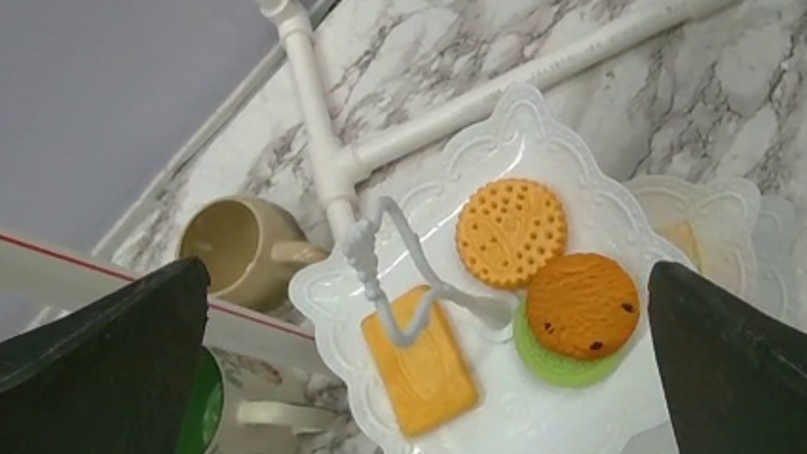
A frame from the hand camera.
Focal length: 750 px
Does the round brown cookie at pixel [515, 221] appear to the right of the jaws?
Answer:
Yes
To bring the yellow rectangular biscuit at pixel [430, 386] over to the round brown cookie, does the robot need to move it down or up in the image?
Answer:
Up
Would a 70 mm advance of the gripper leave its fingertips short of the spot where they're even with the round brown cookie?
Answer:
Yes
